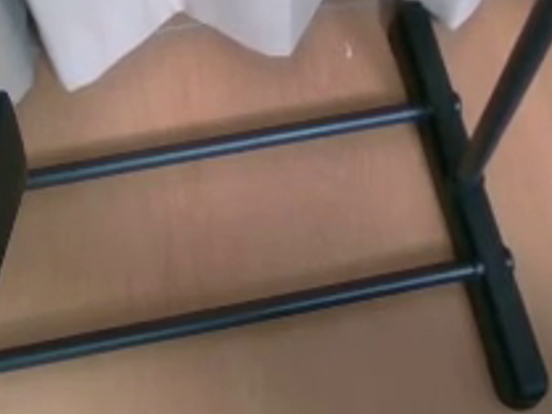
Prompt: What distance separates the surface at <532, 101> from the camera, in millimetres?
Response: ~867 millimetres

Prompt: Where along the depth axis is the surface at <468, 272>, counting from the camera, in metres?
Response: ~0.771 metres

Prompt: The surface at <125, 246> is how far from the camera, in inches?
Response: ~31.4 inches

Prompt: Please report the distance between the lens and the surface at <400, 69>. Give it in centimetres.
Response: ~87.2 centimetres

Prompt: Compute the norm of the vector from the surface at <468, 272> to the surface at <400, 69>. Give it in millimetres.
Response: ~227 millimetres

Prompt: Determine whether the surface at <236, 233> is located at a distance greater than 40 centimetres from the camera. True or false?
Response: true

